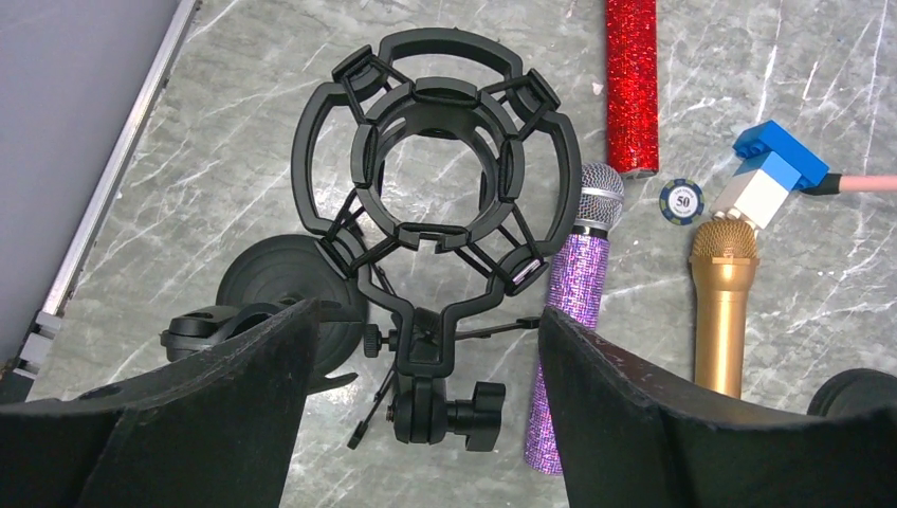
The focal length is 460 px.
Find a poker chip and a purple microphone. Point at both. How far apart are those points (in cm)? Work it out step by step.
Poker chip: at (680, 193), depth: about 39.0 cm
Purple microphone: at (581, 259), depth: about 34.4 cm
Gap across the image: about 11.5 cm
Depth gap = 39.0 - 34.4 = 4.6 cm
Straight-line distance = sqrt(gap across the image^2 + depth gap^2) = sqrt(11.5^2 + 4.6^2) = 12.4 cm
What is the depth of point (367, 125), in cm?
13.3
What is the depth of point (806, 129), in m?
0.405
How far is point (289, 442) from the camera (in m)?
0.122
